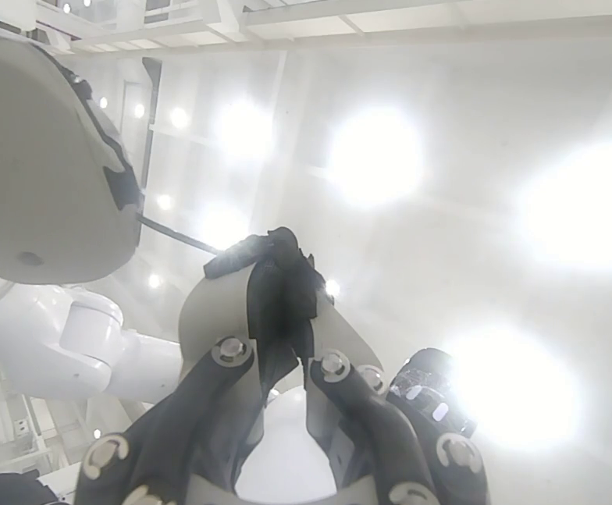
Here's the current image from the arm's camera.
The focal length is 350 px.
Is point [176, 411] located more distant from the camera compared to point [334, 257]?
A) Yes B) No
B

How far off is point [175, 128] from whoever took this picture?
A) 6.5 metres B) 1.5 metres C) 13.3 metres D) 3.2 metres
A

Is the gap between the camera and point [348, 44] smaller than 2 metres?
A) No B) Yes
A

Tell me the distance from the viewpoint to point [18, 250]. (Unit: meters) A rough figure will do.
0.1 metres

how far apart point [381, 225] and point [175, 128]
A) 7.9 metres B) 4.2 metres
B

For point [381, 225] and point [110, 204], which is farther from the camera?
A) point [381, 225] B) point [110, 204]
A

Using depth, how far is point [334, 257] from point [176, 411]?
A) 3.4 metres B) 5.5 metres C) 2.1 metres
B

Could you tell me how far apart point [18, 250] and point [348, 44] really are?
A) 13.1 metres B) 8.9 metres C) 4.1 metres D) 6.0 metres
D

